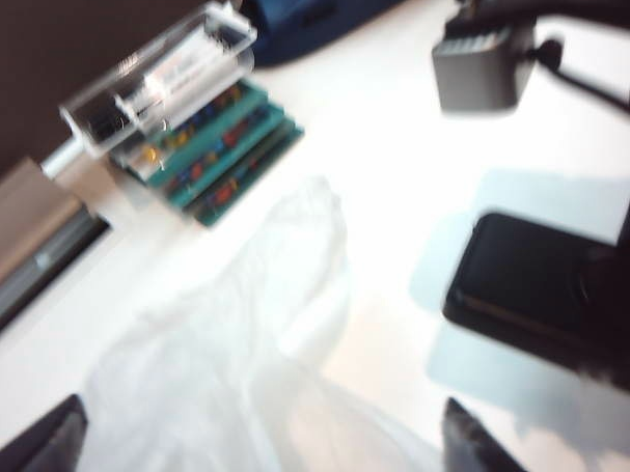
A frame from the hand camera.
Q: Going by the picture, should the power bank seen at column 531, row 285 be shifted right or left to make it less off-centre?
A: left
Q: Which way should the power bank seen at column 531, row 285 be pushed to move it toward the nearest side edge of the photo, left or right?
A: right
